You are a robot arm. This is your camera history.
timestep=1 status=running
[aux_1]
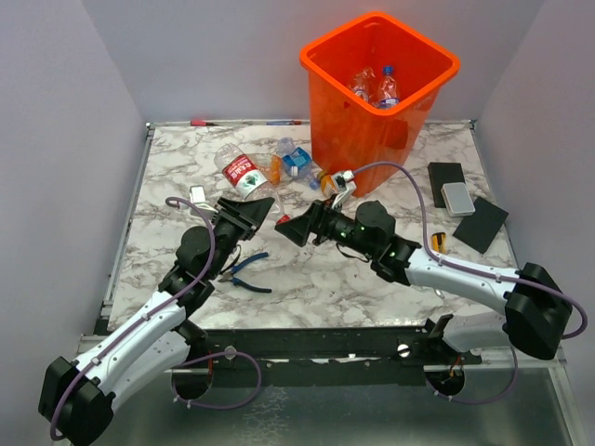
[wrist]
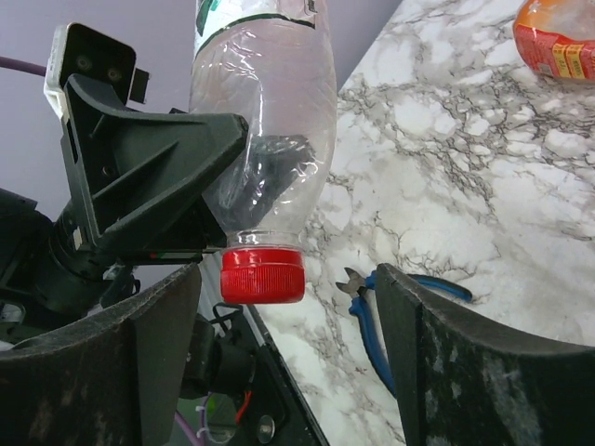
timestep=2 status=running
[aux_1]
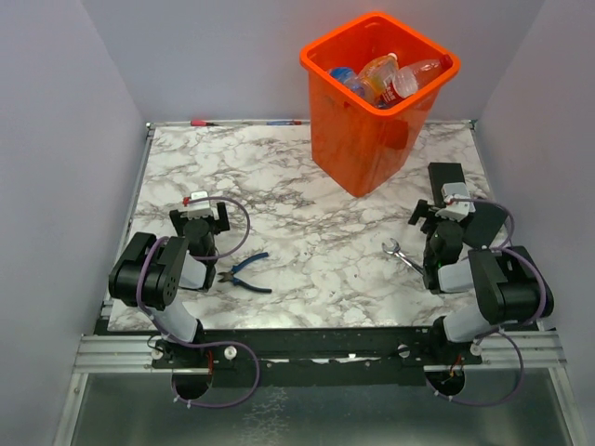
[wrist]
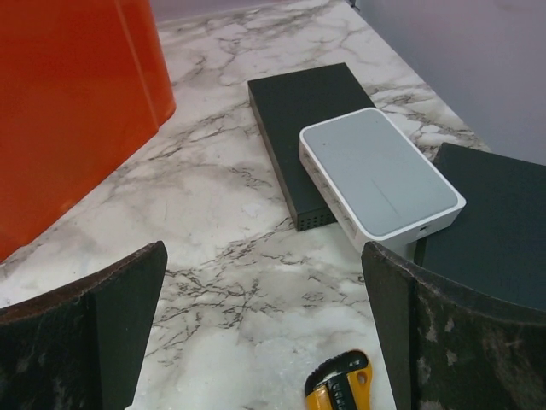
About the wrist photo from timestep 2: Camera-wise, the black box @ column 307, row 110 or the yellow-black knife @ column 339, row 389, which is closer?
the yellow-black knife
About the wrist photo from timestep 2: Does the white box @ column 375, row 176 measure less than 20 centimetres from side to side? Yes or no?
yes
